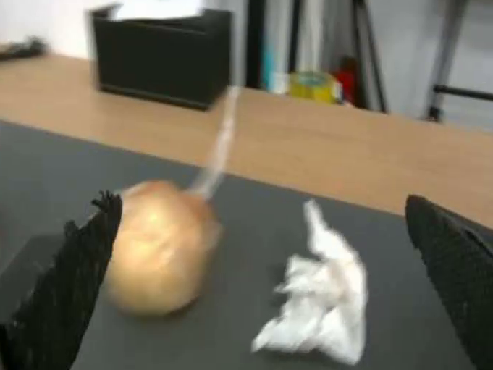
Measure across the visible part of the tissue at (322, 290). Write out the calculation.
True span ≈ 5.7 cm
Edges: (284, 276), (366, 307)
Span in the image = sqrt((366 - 284)^2 + (307 - 276)^2) = 88 px
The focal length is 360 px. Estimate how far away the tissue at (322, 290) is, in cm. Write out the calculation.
Distance = focal length * true span / span in the image = 360 * 5.7 / 88 = 23.3 cm
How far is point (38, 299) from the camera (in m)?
0.080
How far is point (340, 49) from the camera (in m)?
2.656
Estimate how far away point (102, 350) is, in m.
0.237
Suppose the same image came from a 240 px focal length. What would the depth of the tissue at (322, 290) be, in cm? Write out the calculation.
Distance = focal length * true span / span in the image = 240 * 5.7 / 88 = 15.5 cm
